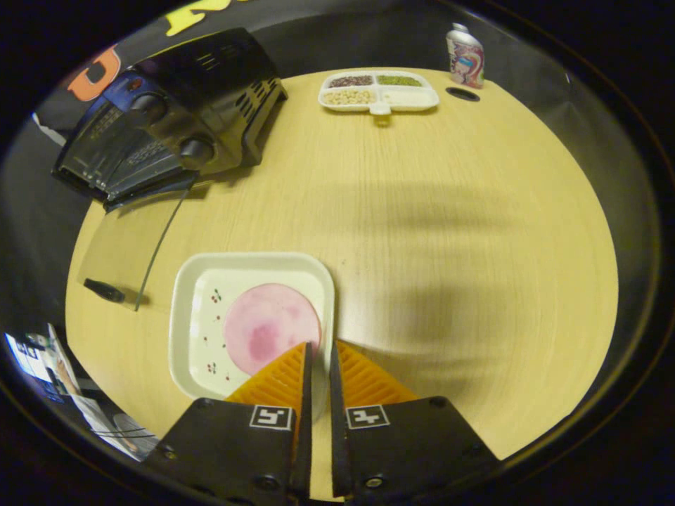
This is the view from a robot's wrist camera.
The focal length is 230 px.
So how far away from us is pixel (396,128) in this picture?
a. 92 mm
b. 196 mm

b

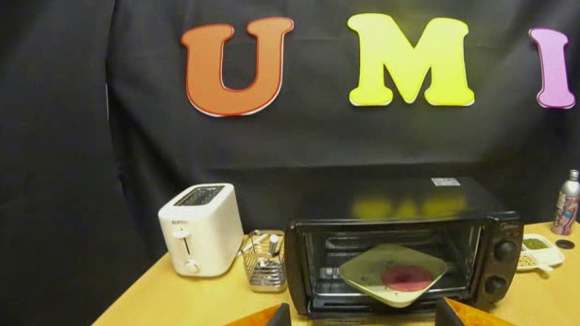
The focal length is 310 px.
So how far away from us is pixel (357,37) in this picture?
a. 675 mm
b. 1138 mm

a

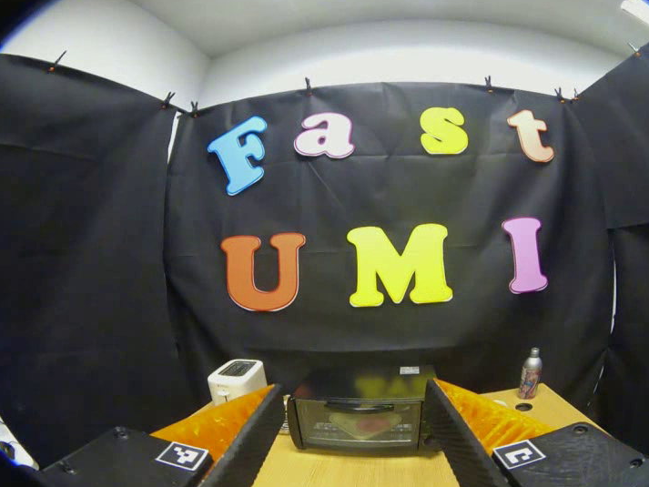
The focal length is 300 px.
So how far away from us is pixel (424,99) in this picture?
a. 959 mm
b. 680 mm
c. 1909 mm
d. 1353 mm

a

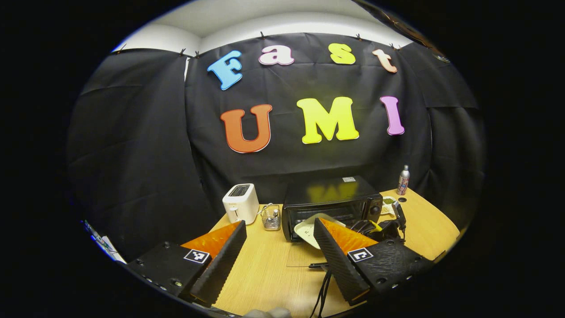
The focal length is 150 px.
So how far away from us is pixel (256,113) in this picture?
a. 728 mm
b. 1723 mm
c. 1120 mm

a

